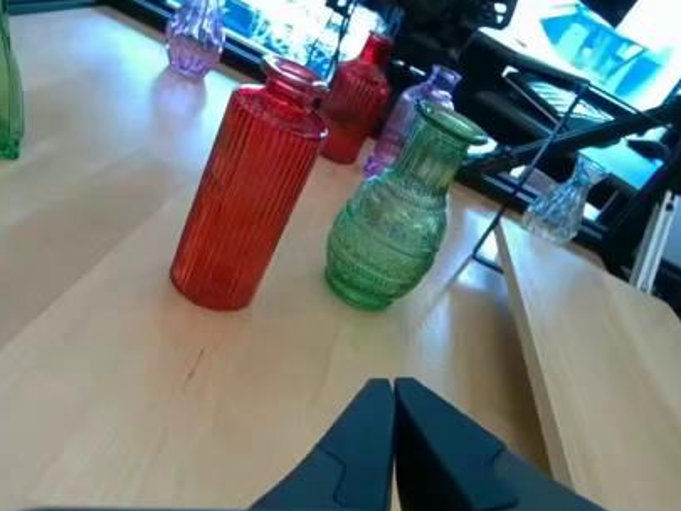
Query: If the red ribbed vase located at (246, 200) and the green round vase located at (399, 210) swapped places, which one would move rightward in the picture, the red ribbed vase located at (246, 200) or the green round vase located at (399, 210)?
Result: The red ribbed vase.
Query: If the red ribbed vase located at (246, 200) and the green round vase located at (399, 210) swapped places, which one would move rightward in the picture, the red ribbed vase located at (246, 200) or the green round vase located at (399, 210)?
Result: The red ribbed vase.
